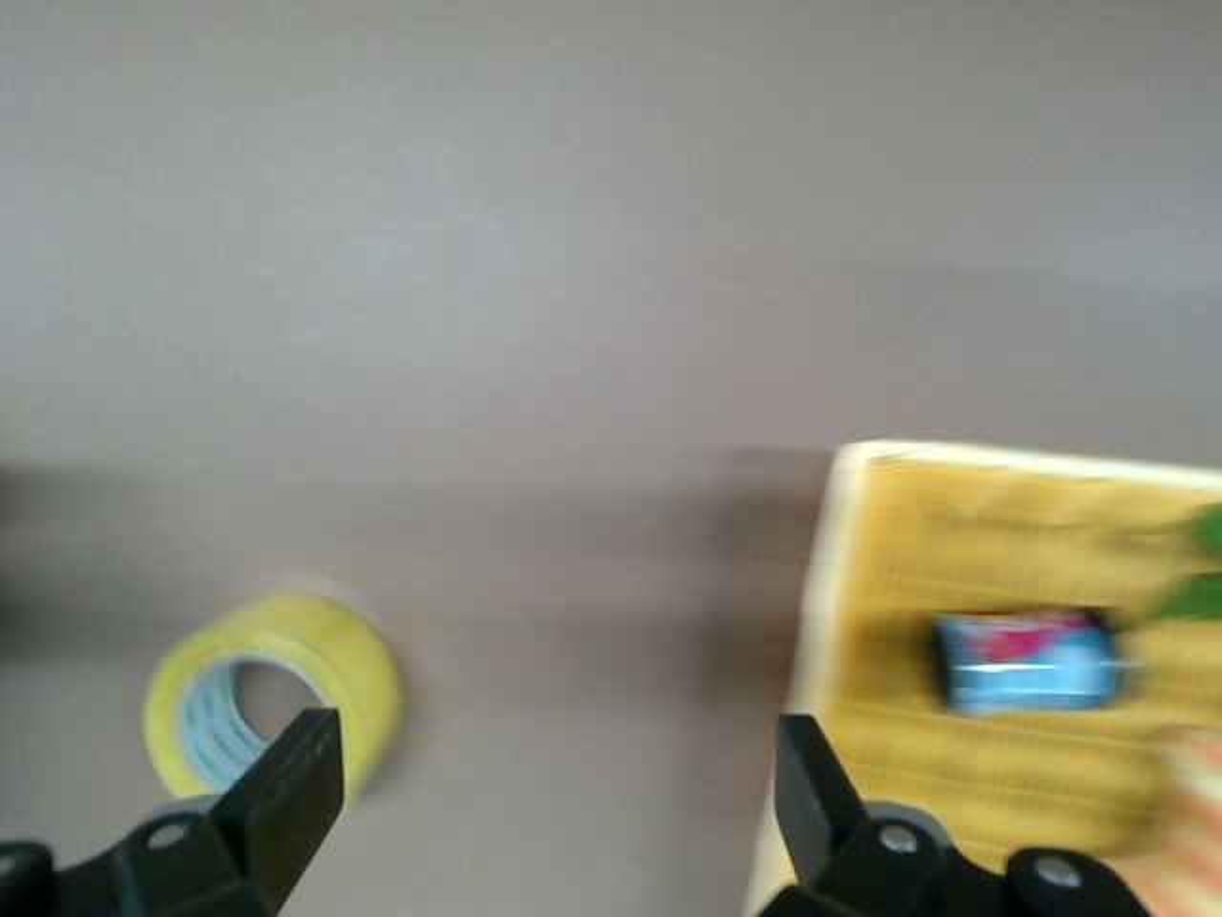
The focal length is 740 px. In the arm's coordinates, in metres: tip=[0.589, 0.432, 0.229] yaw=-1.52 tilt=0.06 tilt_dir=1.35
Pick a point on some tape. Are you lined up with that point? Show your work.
Tape: pixel (201, 744)
Spot straight below the gripper: (616, 532)
Offset right in the picture ~ -0.215 m
Offset up in the picture ~ -0.103 m
Picture right, in the arm's axes = (cos(yaw), sin(yaw)) = (cos(-1.52), sin(-1.52)) = (0.051, -0.999)
Picture up, in the arm's axes = (-sin(yaw), cos(yaw)) = (0.999, 0.051)
Move = offset right * picture right + offset up * picture up = -0.215 * (0.051, -0.999) + (-0.103) * (0.999, 0.051) = (-0.114, 0.210) m
Goal = tip + move = (0.589, 0.432) + (-0.114, 0.210) = (0.475, 0.642) m
Distance to move = sqrt((-0.114)**2 + 0.210**2) = 0.239 m
Lined up (within 0.02 m)? 0.239 >= 0.02, so no
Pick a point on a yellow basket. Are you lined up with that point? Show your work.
Yellow basket: pixel (930, 526)
Spot straight below the gripper: (616, 532)
Offset right in the picture ~ 0.159 m
Offset up in the picture ~ 0.003 m
Picture right, in the arm's axes = (cos(yaw), sin(yaw)) = (cos(-1.52), sin(-1.52)) = (0.051, -0.999)
Picture up, in the arm's axes = (-sin(yaw), cos(yaw)) = (0.999, 0.051)
Move = offset right * picture right + offset up * picture up = 0.159 * (0.051, -0.999) + 0.003 * (0.999, 0.051) = (0.011, -0.159) m
Goal = tip + move = (0.589, 0.432) + (0.011, -0.159) = (0.600, 0.273) m
Distance to move = sqrt(0.011**2 + (-0.159)**2) = 0.159 m
Lined up (within 0.02 m)? 0.159 >= 0.02, so no
